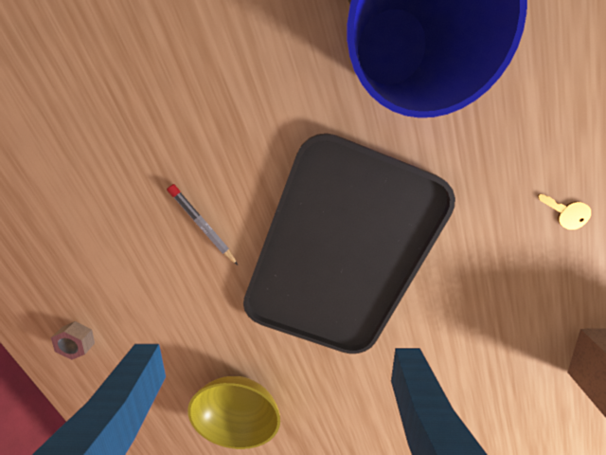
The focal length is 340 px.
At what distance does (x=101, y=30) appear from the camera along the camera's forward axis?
250mm

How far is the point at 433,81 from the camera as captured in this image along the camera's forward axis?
206mm

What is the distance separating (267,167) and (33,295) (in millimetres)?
280

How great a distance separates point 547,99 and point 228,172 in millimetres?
251

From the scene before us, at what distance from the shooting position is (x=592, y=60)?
0.241 metres

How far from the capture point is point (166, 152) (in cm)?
28.3

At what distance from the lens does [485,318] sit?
330 mm

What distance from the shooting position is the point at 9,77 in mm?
266

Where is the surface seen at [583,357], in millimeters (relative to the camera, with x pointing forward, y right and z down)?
(325, 268, 124)

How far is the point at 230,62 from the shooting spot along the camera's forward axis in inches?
10.00

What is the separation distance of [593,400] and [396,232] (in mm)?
244

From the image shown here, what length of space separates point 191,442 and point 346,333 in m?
0.255

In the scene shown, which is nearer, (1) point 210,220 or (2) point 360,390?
(1) point 210,220

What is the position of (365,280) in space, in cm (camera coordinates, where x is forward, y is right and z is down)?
(31.7, 5.8, 4.9)

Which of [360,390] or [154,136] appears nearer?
[154,136]

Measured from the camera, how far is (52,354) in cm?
37.9

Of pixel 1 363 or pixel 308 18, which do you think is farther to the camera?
pixel 1 363
